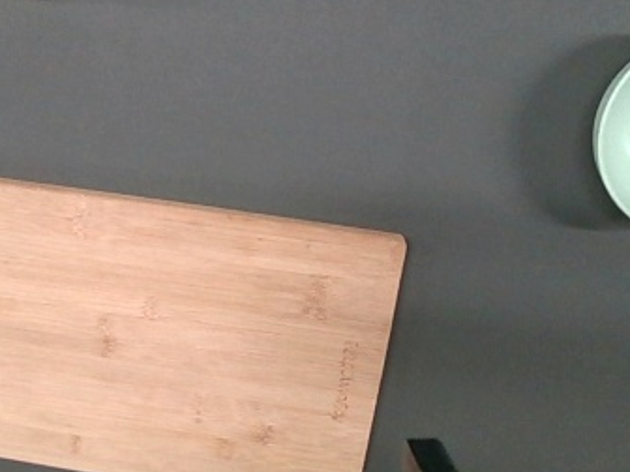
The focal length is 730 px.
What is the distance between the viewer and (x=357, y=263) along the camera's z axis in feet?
1.755

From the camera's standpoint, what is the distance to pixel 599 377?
57.7cm

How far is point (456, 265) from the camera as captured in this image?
21.63 inches

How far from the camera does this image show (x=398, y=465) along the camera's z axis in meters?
0.601

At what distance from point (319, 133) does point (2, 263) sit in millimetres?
259

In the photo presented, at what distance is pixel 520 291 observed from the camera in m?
0.556

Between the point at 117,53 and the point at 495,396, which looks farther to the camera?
the point at 495,396

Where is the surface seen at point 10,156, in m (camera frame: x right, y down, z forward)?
(-0.228, -0.060, 0.522)

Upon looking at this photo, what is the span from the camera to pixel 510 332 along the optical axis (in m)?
0.566

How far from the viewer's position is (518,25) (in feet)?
1.634

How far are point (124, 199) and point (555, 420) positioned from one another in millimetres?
373

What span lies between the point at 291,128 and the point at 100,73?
0.467 feet

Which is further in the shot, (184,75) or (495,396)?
(495,396)

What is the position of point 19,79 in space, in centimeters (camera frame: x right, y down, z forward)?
(-21.5, -11.4, 50.5)

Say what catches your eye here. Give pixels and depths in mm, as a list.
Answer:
- board [179,338]: 553 mm

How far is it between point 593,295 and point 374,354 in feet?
0.545

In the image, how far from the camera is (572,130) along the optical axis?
52.0 cm

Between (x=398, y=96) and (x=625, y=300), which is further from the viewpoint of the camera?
(x=625, y=300)
